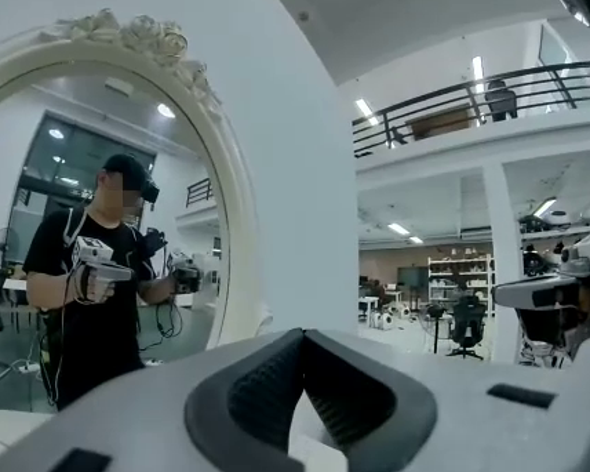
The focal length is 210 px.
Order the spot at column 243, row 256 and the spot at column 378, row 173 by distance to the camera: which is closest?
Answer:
The nearer one is the spot at column 243, row 256.
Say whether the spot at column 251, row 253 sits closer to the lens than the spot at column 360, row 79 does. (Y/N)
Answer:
Y
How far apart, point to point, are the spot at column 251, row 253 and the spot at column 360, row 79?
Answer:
Roughly 16.4 ft.
